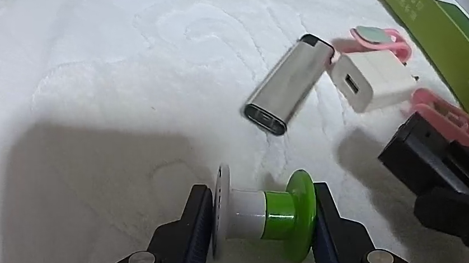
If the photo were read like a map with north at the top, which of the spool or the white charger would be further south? The spool.
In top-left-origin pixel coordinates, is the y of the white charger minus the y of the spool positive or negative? Negative.
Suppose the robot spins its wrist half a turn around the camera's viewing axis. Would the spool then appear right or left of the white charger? Right.
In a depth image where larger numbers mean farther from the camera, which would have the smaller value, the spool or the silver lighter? The spool.
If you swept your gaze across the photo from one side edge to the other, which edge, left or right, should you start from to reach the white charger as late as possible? Left.
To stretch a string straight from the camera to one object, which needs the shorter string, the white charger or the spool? The spool.
